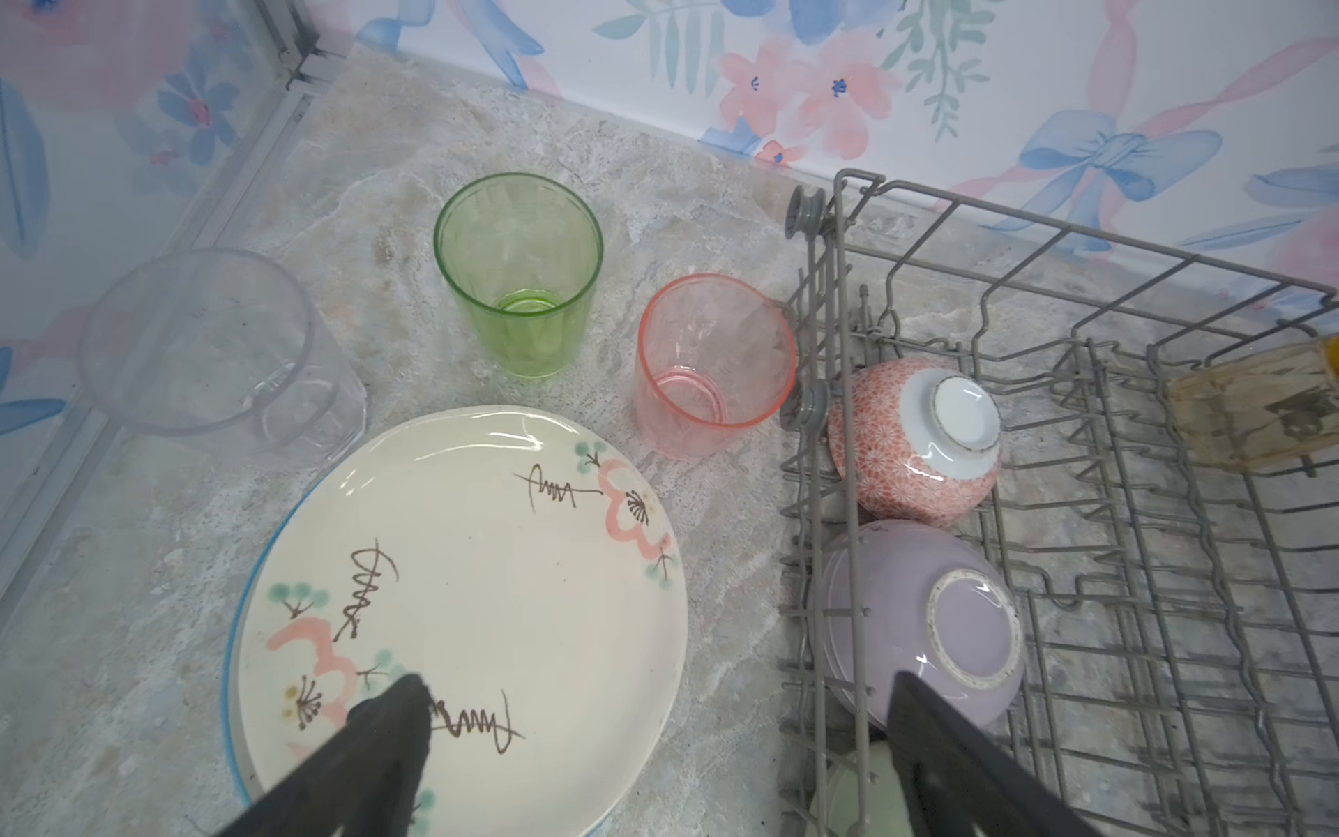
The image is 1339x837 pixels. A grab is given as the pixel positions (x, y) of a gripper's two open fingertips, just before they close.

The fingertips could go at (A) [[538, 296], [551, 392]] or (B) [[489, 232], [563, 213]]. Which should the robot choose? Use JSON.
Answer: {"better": "A", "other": "finger_hits_object"}

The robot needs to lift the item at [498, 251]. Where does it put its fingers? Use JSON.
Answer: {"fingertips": [[440, 280], [607, 296]]}

